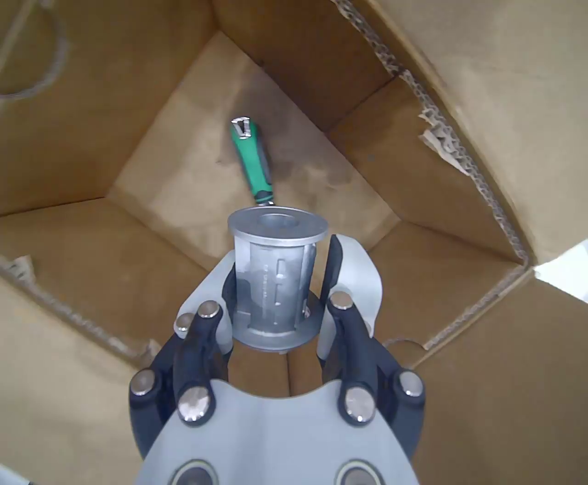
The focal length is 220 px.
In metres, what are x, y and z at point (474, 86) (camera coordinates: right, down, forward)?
(0.084, -0.072, 0.086)

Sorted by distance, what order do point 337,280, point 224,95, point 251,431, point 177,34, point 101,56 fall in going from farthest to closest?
point 224,95
point 177,34
point 101,56
point 337,280
point 251,431

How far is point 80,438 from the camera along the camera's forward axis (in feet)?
0.45

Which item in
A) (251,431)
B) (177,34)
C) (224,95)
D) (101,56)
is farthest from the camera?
(224,95)

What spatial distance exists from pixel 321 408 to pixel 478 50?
15.0 cm

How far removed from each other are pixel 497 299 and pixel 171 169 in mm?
322

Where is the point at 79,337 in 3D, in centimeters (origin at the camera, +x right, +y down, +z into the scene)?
(-12.4, 5.3, 13.4)

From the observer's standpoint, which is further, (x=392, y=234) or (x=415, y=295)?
(x=392, y=234)

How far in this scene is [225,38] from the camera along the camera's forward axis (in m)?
0.21

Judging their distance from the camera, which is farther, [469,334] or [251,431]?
[469,334]

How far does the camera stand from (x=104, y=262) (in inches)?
7.19

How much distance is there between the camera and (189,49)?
0.616 feet

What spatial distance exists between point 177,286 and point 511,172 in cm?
26.9

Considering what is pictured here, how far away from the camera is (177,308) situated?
0.677ft

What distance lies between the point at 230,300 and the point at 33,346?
0.13 meters

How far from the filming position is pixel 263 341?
10.9 cm

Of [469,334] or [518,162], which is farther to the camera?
[469,334]

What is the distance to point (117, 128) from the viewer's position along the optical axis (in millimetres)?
188

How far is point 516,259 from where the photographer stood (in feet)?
0.47

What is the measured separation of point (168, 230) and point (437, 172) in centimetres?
27.8

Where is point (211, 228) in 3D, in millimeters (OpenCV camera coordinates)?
(-89, -23, 275)

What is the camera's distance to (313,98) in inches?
7.48

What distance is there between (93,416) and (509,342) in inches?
10.55
